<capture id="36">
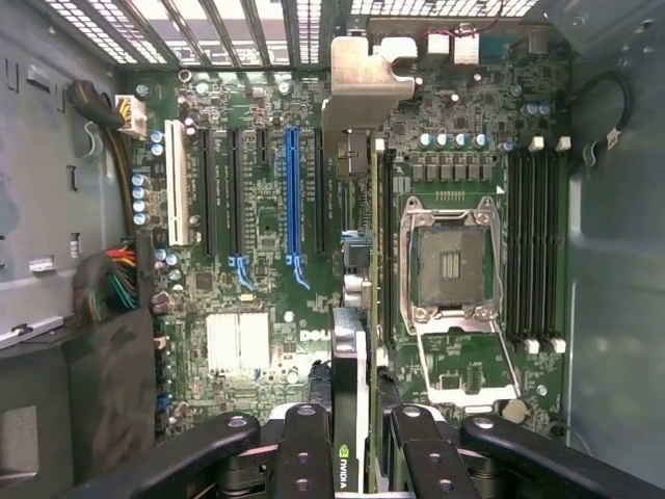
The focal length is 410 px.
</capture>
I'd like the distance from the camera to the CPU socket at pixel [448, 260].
Approx. 30.5 cm
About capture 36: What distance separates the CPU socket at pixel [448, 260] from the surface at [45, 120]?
Approx. 26.5 cm
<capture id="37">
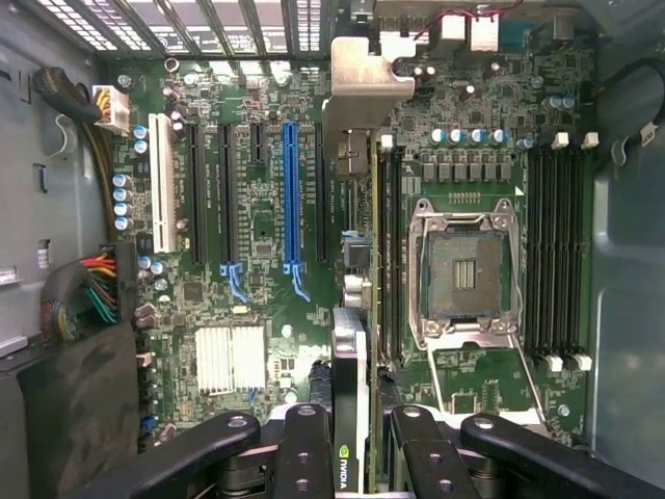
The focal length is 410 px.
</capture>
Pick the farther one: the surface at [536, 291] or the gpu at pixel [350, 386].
The surface at [536, 291]
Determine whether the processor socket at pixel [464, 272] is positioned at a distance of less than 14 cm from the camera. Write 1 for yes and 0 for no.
0
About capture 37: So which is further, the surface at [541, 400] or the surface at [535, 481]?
The surface at [541, 400]
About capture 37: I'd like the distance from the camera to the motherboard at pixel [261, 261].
Approx. 27.2 cm
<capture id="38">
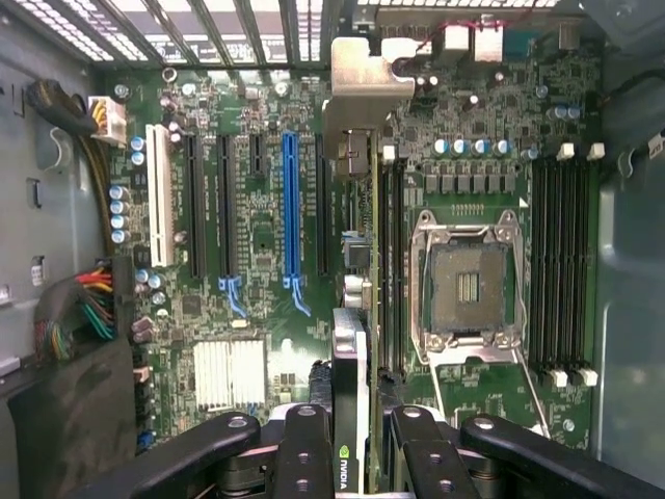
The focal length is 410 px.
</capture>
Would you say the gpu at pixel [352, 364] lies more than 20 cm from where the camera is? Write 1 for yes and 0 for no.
0
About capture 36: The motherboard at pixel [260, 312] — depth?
Approx. 30.2 cm
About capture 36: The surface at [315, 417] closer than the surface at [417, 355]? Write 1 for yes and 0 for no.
1
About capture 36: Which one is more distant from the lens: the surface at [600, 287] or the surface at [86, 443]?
The surface at [600, 287]
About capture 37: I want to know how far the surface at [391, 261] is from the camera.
Approx. 27.4 cm
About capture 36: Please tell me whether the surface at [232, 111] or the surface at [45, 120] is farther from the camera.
The surface at [232, 111]
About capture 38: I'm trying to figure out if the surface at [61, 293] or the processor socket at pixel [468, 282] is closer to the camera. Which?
The surface at [61, 293]
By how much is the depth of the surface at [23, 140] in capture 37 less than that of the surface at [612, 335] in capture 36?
7.3 cm
